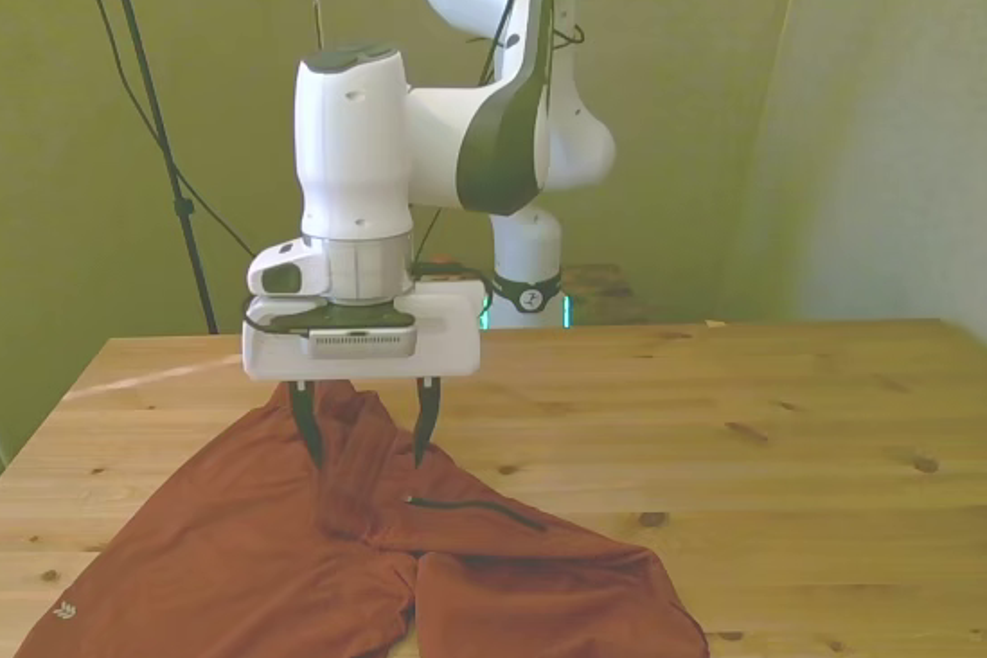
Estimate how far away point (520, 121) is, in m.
0.533
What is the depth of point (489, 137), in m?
0.531
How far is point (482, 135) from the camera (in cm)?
53.4
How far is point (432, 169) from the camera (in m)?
0.559
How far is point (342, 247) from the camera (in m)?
0.523
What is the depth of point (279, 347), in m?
0.582
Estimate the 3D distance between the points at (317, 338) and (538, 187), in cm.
21.8
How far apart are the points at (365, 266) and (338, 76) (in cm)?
13.2
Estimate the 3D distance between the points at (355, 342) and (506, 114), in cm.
21.3
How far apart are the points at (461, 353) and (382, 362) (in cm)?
6.7
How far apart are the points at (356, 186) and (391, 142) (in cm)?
3.9
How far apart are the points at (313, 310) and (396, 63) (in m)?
0.193
